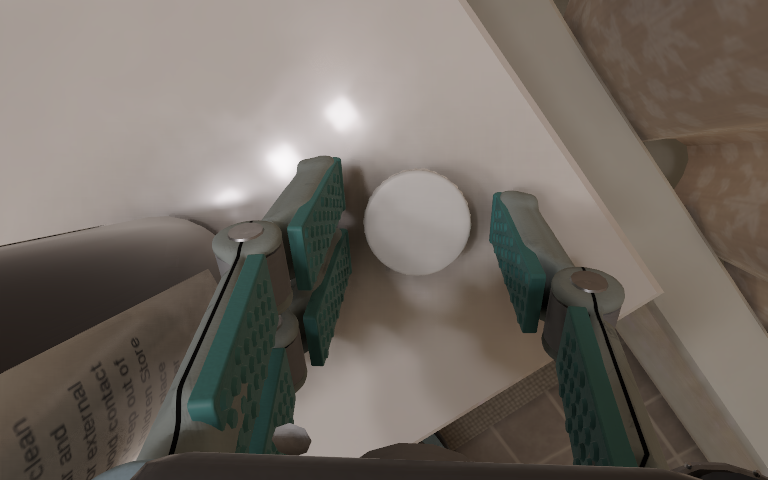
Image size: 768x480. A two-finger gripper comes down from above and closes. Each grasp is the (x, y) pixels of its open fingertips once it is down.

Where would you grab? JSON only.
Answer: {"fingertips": [[341, 212], [496, 215]]}

